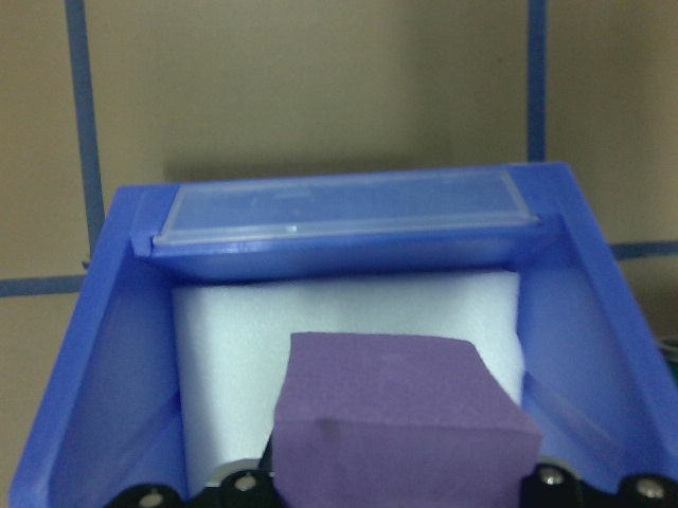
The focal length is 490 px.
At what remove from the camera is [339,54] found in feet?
0.841

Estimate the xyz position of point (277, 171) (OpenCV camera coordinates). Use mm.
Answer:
(-36, -44, 264)

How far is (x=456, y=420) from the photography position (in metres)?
0.109

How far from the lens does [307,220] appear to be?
0.665 ft

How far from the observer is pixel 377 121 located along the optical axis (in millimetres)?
260

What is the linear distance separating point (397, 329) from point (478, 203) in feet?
0.244

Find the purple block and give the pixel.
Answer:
[407, 423]

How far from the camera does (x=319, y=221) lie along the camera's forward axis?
20.2cm

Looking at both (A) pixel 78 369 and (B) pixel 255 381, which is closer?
(A) pixel 78 369

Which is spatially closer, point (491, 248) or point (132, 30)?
point (491, 248)

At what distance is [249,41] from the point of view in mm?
256

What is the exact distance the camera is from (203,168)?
26.4cm

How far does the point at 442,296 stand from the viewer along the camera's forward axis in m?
0.238

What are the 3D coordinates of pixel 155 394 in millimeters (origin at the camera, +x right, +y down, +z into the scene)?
(-84, 62, 218)

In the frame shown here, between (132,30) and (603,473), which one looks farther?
(132,30)

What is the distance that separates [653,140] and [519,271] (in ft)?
0.359

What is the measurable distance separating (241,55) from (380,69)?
0.074 meters

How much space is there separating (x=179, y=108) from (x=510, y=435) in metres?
0.228
